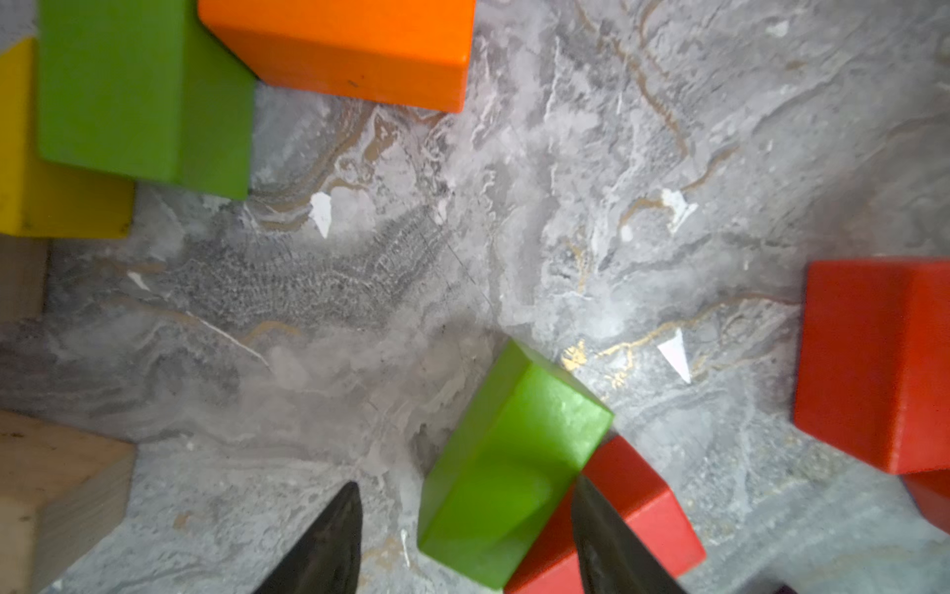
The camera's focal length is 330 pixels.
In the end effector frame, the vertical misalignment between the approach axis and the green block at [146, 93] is 9.4 cm up.
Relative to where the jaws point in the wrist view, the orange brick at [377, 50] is 10.1 cm up.
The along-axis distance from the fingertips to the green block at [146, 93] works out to 1.9 cm.
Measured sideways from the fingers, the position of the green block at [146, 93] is 6.7 cm to the left.
